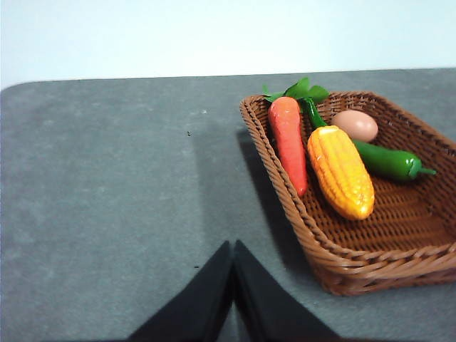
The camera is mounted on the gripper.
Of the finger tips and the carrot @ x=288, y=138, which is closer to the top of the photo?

The carrot @ x=288, y=138

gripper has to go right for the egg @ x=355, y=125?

Yes

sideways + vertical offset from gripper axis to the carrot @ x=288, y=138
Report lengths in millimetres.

62 right and 22 down

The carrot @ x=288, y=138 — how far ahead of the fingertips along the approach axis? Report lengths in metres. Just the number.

0.251

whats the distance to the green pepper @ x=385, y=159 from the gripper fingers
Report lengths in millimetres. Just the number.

278

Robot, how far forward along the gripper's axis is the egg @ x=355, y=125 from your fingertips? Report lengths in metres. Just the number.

0.295

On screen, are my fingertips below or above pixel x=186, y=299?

Above

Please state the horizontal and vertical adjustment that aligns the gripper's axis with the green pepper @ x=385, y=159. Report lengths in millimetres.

161 right and 39 down

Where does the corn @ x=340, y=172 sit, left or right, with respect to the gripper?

right

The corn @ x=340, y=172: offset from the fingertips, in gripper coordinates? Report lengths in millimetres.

98 right, 34 down and 174 forward

